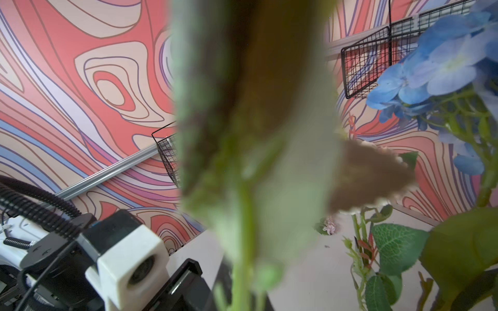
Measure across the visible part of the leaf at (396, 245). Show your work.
Real span ≈ 3.8 cm
Opposite edges: (390, 275), (402, 225)
Span in the image = √((402 - 390)² + (275 - 225)²) = 51 px
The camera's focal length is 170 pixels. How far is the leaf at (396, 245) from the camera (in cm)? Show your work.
Distance = focal length · real span / span in the image = 170 · 3.8 / 51 = 12.7 cm
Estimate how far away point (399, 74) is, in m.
0.149
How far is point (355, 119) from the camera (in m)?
0.554
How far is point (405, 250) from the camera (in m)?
0.130
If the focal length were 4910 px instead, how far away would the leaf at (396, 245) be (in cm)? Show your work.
Distance = focal length · real span / span in the image = 4910 · 3.8 / 51 = 365.8 cm
